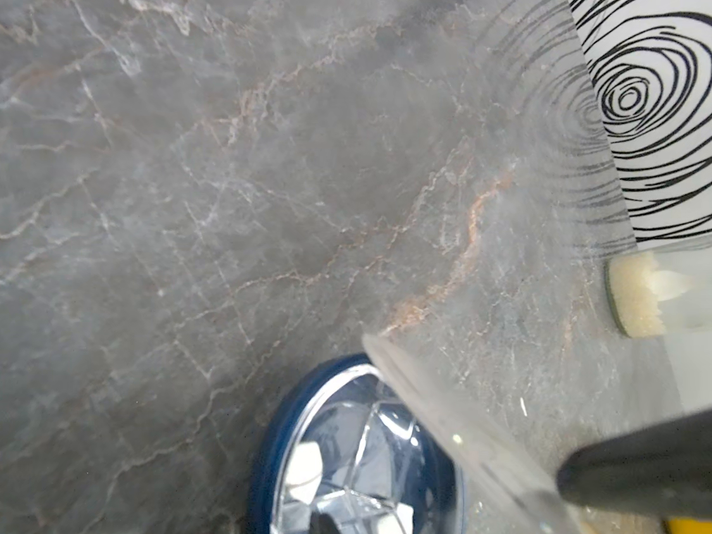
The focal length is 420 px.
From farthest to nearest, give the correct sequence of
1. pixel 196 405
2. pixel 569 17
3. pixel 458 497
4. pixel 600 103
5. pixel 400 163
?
pixel 600 103
pixel 569 17
pixel 400 163
pixel 458 497
pixel 196 405

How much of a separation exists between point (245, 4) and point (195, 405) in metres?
0.123

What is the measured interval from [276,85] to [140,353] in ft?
0.319

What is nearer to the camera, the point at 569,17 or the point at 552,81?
the point at 552,81

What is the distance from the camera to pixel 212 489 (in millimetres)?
96

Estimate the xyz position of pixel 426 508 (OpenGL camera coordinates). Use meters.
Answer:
(0.020, -0.069, -0.132)

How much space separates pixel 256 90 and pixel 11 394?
0.353ft

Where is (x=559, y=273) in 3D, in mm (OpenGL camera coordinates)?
(130, -5, -314)

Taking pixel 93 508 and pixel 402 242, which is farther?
pixel 402 242

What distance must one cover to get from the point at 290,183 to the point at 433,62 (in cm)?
14.0

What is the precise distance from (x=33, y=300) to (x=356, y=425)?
9.1 centimetres

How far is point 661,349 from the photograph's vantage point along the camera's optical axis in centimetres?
48.1

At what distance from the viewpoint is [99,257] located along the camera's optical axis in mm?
88

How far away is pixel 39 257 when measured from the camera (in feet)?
0.256

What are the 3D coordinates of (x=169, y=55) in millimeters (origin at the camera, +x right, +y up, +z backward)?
(-53, 56, -114)

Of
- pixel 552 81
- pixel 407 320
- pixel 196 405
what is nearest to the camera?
pixel 196 405

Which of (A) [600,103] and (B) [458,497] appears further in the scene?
(A) [600,103]

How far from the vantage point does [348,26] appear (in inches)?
7.35

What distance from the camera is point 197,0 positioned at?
0.127 m

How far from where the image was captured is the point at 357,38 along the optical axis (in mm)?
190

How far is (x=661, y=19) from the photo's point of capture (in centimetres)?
51.8

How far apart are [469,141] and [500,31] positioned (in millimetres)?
125

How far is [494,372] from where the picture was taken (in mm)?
216
